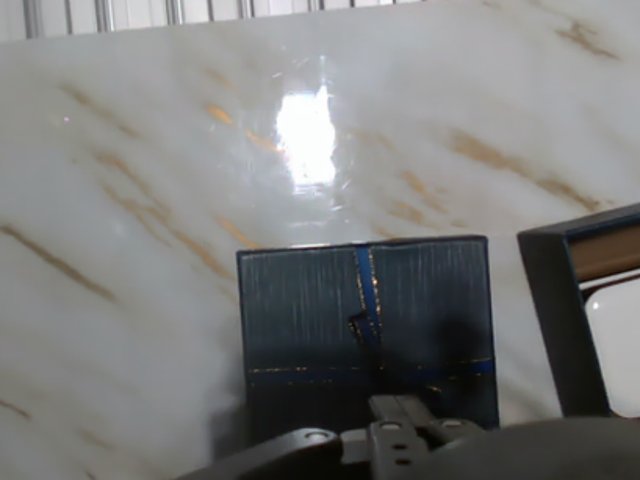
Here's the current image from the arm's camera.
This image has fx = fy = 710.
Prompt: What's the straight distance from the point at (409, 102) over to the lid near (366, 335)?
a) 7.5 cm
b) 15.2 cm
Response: b)

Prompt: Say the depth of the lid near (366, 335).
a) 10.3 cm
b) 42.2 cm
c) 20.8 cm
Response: b)

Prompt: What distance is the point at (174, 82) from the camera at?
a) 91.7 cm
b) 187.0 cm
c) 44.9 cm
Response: c)

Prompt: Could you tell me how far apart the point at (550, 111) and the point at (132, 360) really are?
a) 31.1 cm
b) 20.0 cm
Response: a)

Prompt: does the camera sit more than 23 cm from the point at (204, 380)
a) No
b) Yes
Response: b)

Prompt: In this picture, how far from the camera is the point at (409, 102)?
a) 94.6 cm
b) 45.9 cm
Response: b)

